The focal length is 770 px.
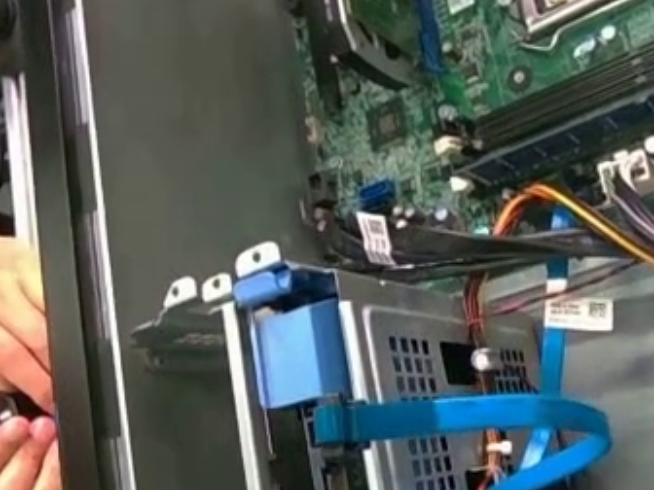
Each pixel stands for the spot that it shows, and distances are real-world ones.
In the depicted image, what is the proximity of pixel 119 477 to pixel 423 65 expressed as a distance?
0.229 m

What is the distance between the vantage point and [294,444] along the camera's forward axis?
0.733 ft

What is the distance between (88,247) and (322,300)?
0.272ft

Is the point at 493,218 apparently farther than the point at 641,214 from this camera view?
Yes

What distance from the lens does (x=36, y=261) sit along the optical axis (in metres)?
0.555

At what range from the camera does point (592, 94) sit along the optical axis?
319mm

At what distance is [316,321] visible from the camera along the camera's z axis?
0.732ft

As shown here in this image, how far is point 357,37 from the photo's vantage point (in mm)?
328

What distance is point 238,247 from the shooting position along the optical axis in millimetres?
338

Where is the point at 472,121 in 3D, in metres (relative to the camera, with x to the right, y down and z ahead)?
(0.066, -0.056, 0.353)

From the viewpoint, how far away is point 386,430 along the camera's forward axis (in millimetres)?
163

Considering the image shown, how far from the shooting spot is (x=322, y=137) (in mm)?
416

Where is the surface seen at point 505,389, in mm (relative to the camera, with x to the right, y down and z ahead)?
(66, 54, 279)

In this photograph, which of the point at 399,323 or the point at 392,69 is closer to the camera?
the point at 399,323

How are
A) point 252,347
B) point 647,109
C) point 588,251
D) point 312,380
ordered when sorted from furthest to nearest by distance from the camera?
point 647,109, point 588,251, point 252,347, point 312,380

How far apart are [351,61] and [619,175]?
123 millimetres

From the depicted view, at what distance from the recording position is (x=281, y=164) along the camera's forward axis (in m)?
0.392

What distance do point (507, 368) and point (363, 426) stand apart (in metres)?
0.137

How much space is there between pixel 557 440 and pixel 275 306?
0.413 ft

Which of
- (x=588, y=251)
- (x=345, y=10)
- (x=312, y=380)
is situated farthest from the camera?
(x=345, y=10)

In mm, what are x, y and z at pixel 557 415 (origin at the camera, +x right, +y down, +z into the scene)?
(53, 39, 170)

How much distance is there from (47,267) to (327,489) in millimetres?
125

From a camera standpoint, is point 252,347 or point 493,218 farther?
point 493,218
